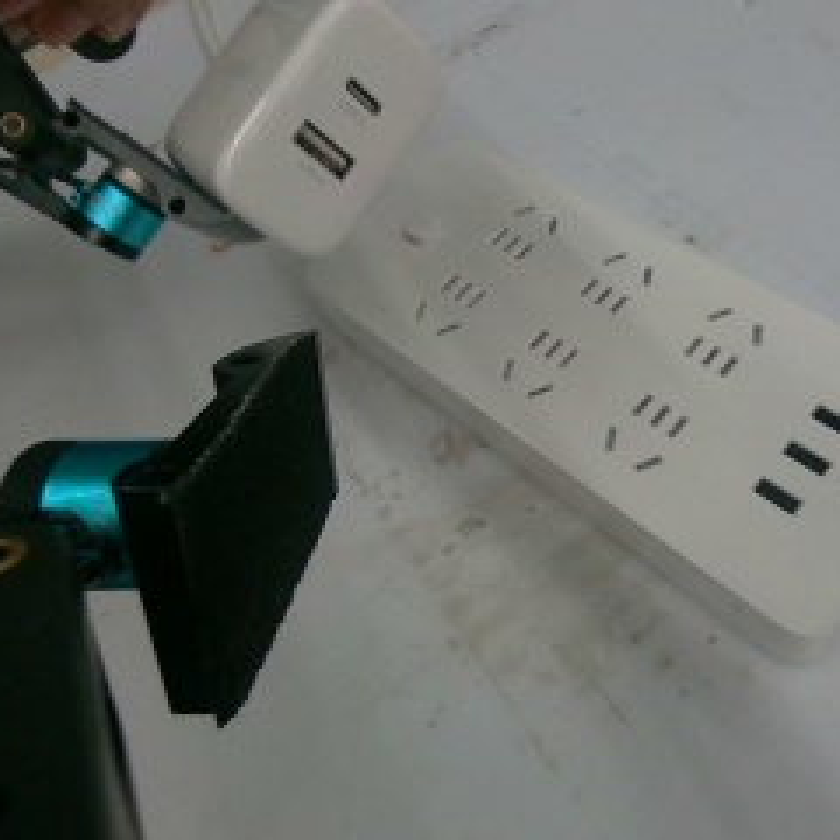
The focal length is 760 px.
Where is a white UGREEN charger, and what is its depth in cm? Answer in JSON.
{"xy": [309, 106], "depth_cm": 13.5}
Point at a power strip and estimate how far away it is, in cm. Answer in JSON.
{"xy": [666, 390], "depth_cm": 22.5}
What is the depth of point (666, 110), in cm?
32.9
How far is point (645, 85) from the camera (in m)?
0.340
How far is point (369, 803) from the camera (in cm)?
21.2
